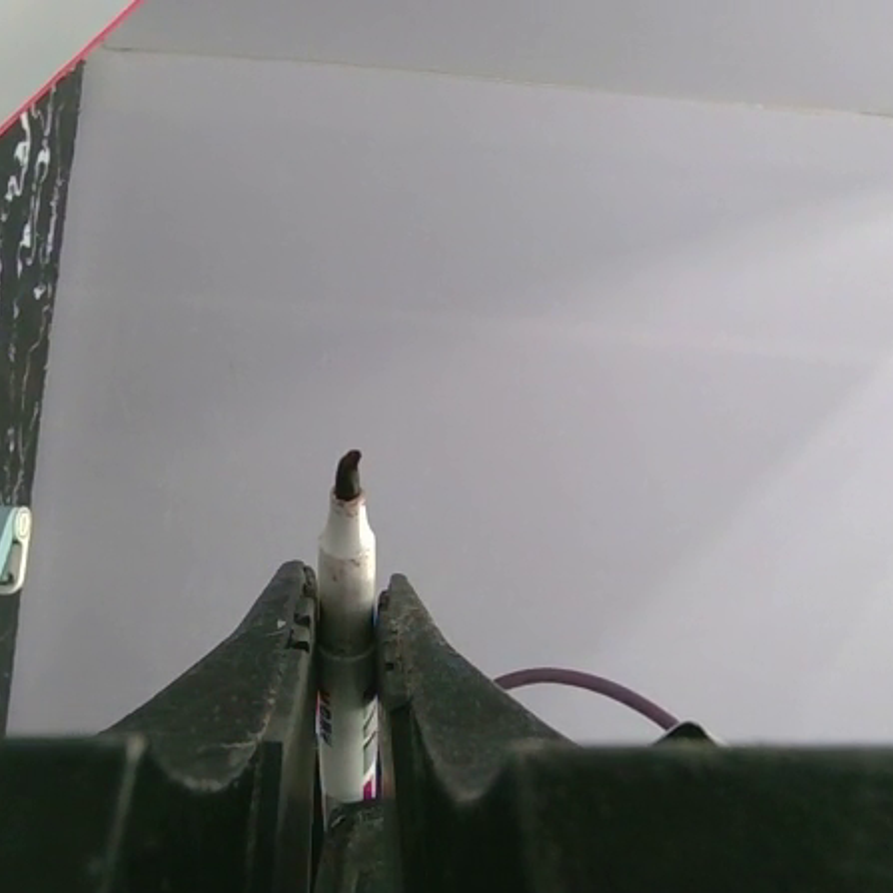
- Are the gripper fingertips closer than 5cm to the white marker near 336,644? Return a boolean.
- True
